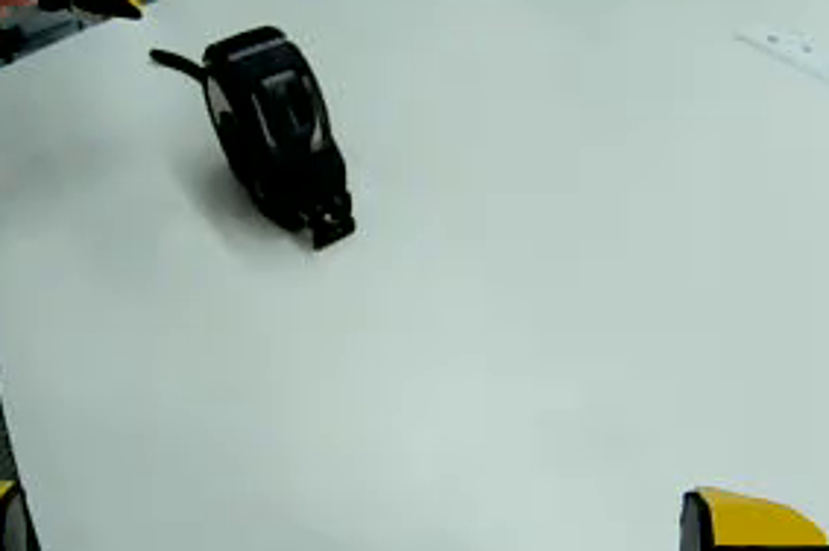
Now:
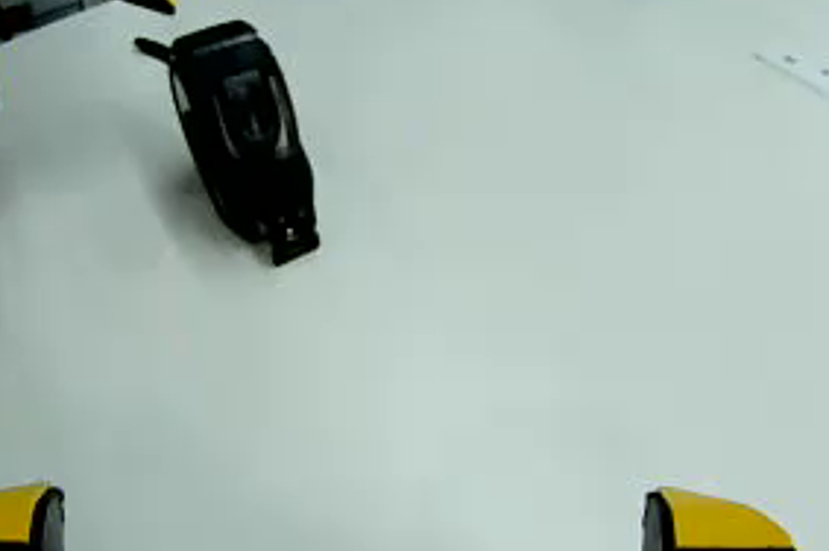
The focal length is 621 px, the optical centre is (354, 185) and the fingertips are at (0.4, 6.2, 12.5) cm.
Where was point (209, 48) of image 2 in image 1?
[243, 53]
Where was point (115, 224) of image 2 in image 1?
[155, 221]
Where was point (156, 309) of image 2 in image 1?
[197, 300]
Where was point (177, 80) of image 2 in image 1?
[213, 84]
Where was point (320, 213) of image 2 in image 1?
[354, 200]
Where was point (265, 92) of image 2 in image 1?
[300, 90]
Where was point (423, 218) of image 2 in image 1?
[447, 202]
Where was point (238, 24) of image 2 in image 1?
[268, 30]
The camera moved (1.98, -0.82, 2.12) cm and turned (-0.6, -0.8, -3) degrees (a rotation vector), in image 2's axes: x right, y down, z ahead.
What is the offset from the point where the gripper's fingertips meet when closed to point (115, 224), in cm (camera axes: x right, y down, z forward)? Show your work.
Match in image 1: (155, 221)
Lens distortion: too large to triangulate
Depth ≈ 30.3 cm
Right of the camera ≈ -12.3 cm
Down from the camera ≈ 2.0 cm
Offset = (right, down, depth) - fingertips = (-12.3, 2.0, 30.3) - (0.4, 6.2, 12.5) = (-12.7, -4.2, 17.8) cm
Is that point where the fingertips would close? no
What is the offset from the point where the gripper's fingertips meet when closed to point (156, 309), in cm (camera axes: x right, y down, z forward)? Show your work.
Match in image 1: (197, 300)
Lens distortion: too large to triangulate
Depth ≈ 25.6 cm
Right of the camera ≈ -8.6 cm
Down from the camera ≈ 5.4 cm
Offset = (right, down, depth) - fingertips = (-8.6, 5.4, 25.6) - (0.4, 6.2, 12.5) = (-9.0, -0.8, 13.1) cm
Is that point where the fingertips would close? no
